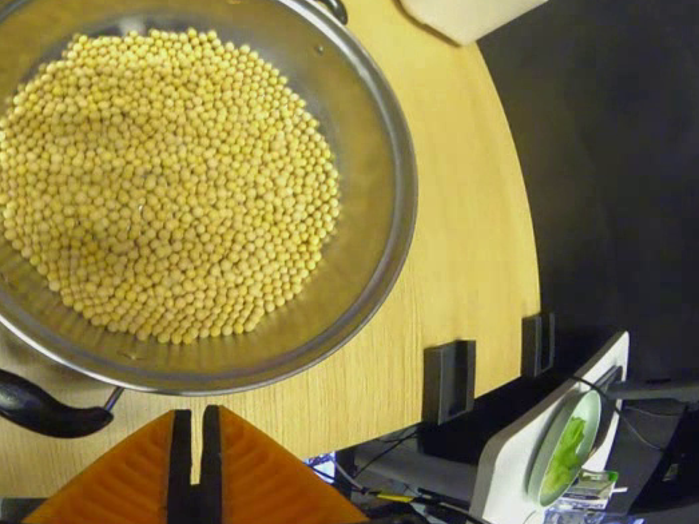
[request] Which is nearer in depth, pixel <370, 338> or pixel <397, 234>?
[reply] pixel <397, 234>
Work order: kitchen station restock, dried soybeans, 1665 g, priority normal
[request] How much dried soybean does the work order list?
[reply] The work order lists 1665 g of dried soybeans.
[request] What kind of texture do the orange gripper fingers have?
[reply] Curved, parallel ridges
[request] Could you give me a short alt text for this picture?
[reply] A wide metal pan full of small round yellow beans sits on a light wooden table, with orange gripper fingers in front.
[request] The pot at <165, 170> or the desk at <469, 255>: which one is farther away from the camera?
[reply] desk
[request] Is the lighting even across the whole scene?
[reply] No, the tabletop is brightly lit while the area on the right is very dark.
